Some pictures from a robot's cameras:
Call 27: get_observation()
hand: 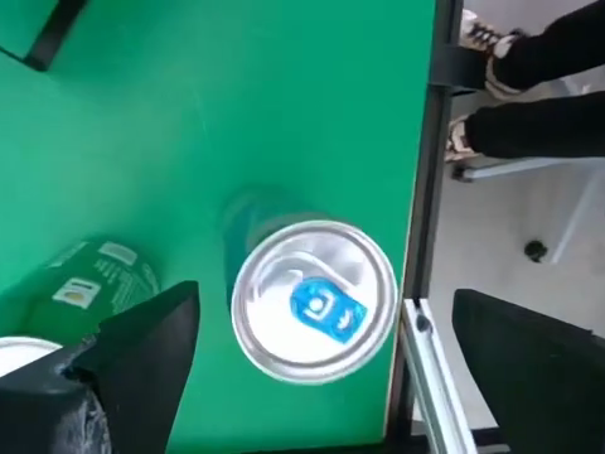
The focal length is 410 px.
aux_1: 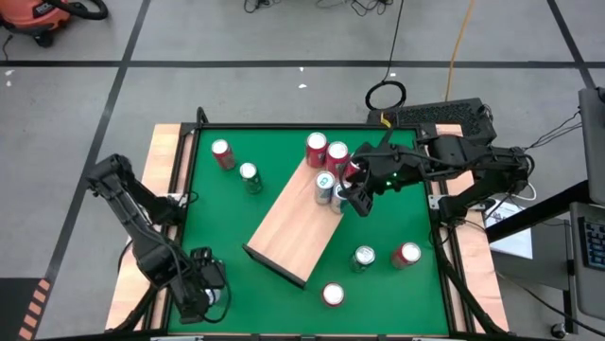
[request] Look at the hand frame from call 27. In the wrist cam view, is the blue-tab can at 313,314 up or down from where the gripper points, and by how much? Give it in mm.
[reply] down 5
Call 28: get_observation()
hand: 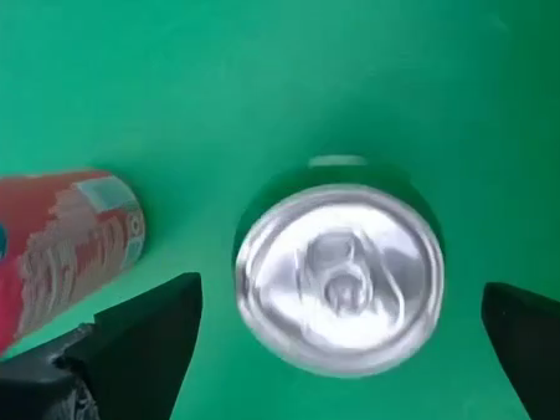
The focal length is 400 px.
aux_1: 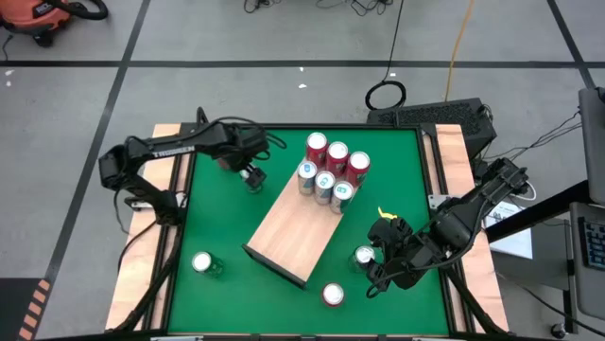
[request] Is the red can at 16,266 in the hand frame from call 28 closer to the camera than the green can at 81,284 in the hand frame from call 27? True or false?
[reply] True
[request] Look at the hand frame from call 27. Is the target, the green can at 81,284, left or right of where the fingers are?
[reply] left
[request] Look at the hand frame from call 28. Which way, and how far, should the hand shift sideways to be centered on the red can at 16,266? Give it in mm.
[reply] left 103
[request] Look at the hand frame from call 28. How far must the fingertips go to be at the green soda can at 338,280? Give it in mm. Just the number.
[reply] 11
